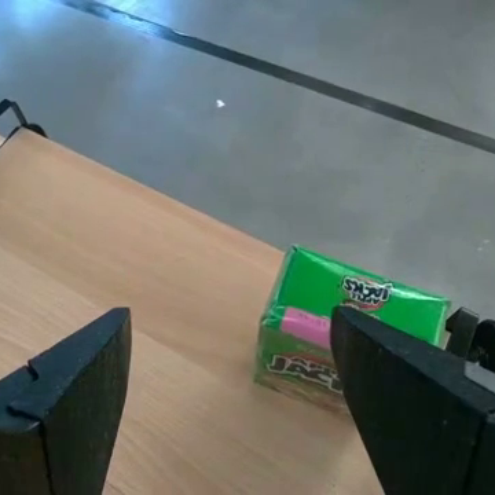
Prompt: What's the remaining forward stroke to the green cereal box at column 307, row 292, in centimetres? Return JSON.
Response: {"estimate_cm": 7.7}

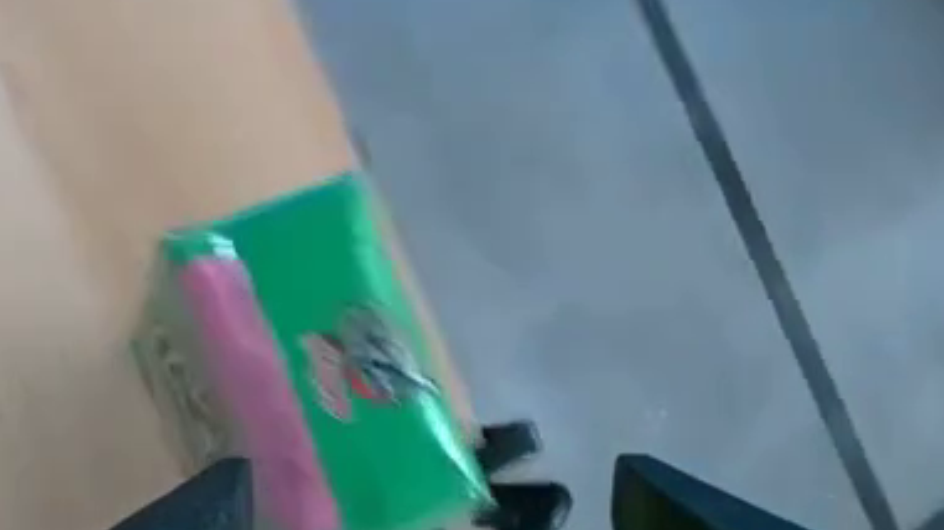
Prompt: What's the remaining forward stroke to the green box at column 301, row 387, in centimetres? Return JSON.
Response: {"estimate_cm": 3.7}

